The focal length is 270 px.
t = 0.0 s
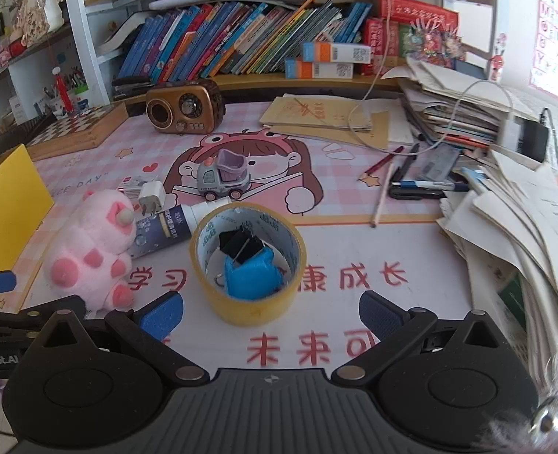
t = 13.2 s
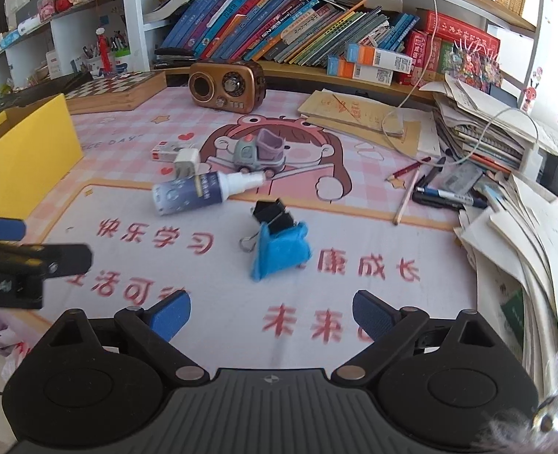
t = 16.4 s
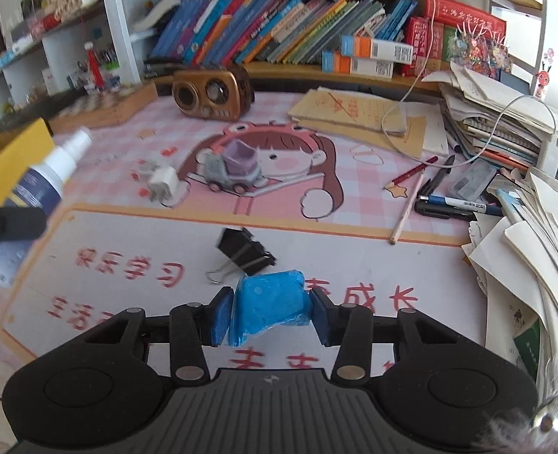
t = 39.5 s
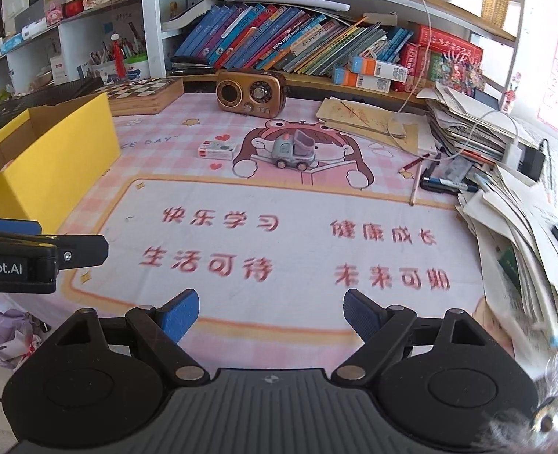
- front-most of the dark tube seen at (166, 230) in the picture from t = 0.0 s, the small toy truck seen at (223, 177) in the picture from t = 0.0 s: the dark tube
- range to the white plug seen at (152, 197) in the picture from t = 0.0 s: 0.286 meters
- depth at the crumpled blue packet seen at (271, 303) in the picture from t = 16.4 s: 0.130 meters
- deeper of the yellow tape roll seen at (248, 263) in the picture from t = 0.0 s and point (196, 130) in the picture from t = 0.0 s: point (196, 130) in the picture from t = 0.0 s
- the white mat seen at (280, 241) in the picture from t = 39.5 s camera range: 0.289 meters
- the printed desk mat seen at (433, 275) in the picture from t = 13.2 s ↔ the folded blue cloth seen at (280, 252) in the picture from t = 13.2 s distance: 0.152 meters
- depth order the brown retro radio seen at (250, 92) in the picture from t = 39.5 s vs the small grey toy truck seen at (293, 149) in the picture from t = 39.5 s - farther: the brown retro radio
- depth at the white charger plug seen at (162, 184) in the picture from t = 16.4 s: 0.277 meters
